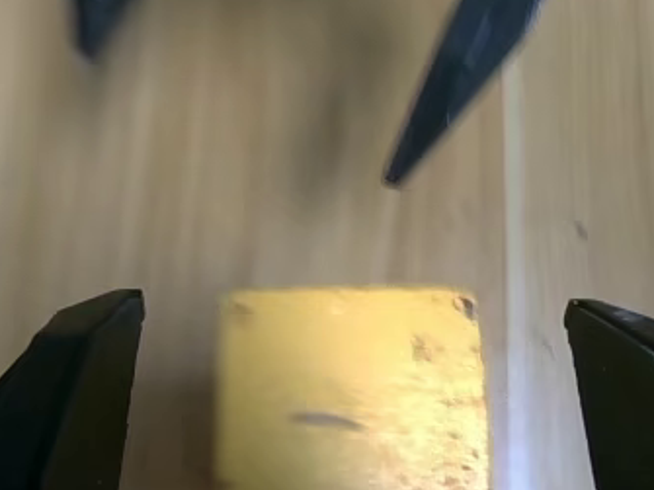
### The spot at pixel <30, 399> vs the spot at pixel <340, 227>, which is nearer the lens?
spot at pixel <30, 399>

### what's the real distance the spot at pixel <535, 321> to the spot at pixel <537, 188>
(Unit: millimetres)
44

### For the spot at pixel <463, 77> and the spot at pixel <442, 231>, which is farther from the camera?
spot at pixel <442, 231>

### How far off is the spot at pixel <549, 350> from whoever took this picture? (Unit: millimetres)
236

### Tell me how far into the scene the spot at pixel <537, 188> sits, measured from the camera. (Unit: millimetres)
253

